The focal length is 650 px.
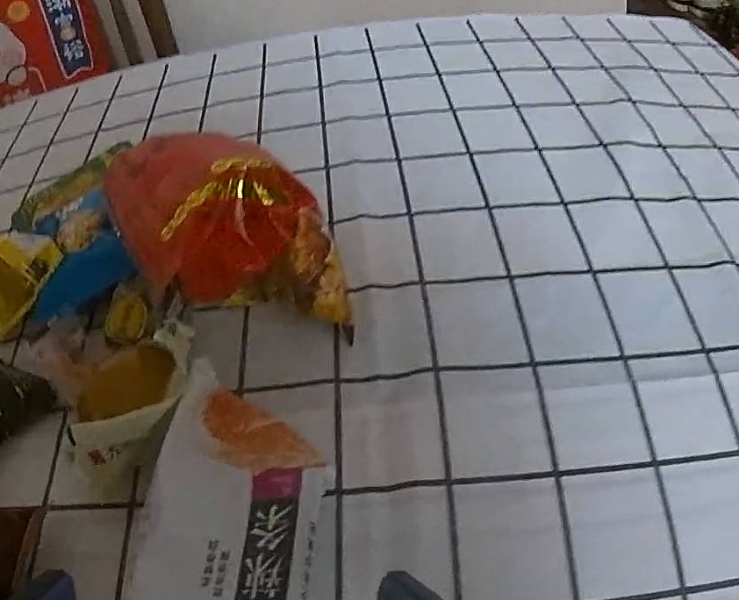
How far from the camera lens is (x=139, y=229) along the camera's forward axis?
0.742 feet

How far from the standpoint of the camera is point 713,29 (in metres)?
2.067

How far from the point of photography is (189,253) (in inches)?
8.33

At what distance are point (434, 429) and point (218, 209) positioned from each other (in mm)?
106

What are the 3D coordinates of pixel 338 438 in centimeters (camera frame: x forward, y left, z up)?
(22.7, 1.1, -4.8)

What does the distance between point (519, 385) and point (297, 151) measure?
7.39 inches

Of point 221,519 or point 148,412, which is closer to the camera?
point 221,519

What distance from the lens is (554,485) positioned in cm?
20.7

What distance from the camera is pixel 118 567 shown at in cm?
19.7

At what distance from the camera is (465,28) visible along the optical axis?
45.0 cm

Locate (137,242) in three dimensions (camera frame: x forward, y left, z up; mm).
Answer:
(226, 82, 23)

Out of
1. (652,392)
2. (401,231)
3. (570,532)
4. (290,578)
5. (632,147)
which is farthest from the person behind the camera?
(632,147)

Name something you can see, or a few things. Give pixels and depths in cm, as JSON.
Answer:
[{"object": "checked tablecloth", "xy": [593, 377], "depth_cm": 23.6}]

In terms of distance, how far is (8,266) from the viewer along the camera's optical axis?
0.264 meters

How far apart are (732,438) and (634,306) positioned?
6.8 cm

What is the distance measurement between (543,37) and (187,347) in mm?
354

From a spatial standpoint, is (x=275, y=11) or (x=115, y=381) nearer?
(x=115, y=381)

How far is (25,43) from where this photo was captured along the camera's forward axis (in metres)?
0.849
